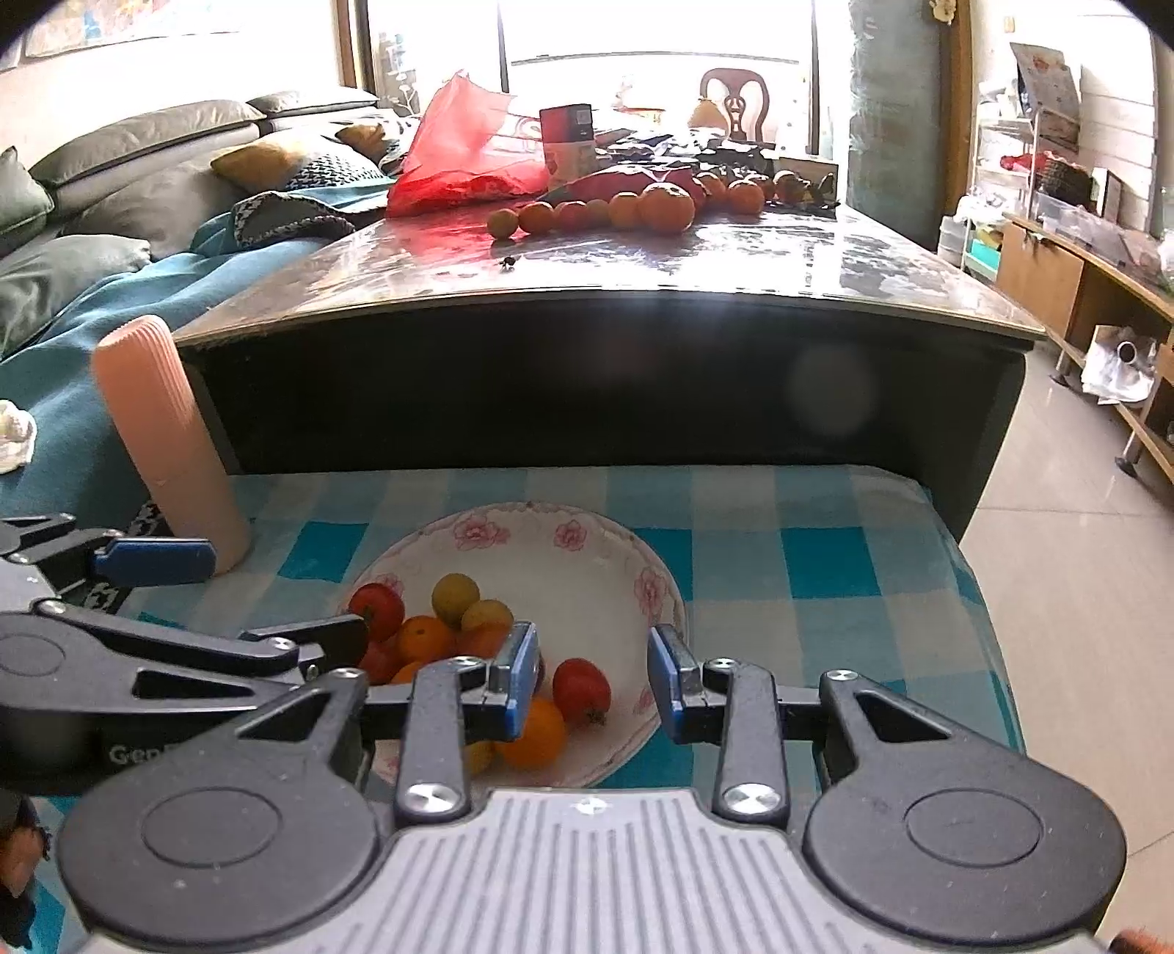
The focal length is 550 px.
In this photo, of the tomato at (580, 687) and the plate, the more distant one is the plate.
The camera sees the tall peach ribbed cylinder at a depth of 23 cm.
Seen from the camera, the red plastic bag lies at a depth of 61 cm.
